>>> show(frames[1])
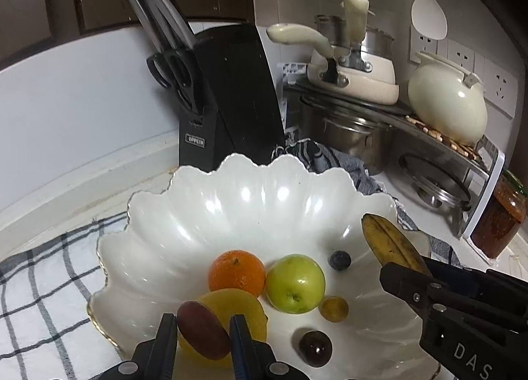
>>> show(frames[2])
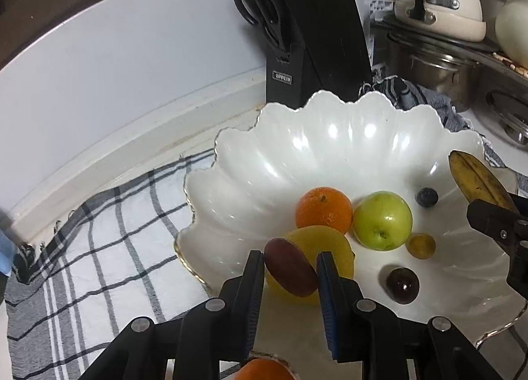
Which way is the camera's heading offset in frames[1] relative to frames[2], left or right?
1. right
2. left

1.

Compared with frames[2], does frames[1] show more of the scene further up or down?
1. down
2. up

2.

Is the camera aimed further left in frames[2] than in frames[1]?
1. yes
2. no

1.

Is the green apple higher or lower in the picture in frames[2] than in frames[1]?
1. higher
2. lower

1.

